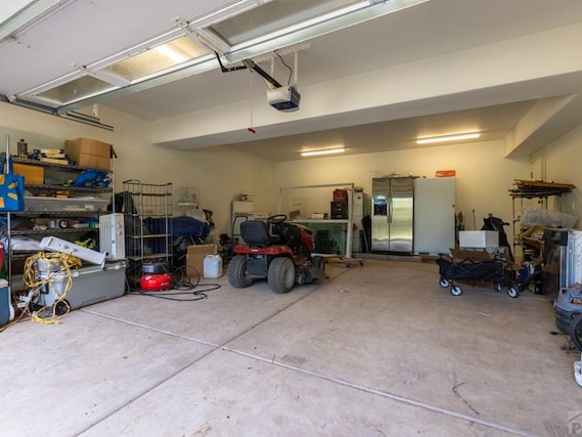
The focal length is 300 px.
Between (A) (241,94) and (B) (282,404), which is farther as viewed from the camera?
(A) (241,94)

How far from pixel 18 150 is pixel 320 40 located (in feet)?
12.7

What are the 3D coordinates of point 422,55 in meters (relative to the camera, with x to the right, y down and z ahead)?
(1.43, -1.77, 3.31)

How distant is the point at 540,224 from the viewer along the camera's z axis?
4.28 metres

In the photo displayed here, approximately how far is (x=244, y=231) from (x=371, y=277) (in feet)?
7.48

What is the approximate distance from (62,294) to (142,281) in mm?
970

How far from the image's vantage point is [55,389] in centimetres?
177

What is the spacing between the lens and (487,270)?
3.82 meters

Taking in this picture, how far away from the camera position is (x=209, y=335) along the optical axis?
8.47 feet

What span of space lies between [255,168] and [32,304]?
20.5 feet

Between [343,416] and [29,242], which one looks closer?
[343,416]

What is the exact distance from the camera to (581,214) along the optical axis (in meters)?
4.22

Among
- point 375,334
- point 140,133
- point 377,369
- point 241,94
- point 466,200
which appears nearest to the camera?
point 377,369

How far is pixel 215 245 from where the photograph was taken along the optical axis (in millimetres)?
5402

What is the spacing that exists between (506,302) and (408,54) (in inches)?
120

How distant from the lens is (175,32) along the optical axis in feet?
7.30

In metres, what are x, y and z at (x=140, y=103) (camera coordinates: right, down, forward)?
(-2.36, -1.79, 4.61)

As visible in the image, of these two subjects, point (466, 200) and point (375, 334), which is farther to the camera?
point (466, 200)

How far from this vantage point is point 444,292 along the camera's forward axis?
407 centimetres

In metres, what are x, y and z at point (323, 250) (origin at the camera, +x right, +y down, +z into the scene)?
(0.76, 0.75, 7.11)

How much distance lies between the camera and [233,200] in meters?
7.64

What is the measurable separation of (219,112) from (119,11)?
9.17ft

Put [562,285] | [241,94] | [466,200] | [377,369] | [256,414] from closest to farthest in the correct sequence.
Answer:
[256,414] < [377,369] < [562,285] < [241,94] < [466,200]
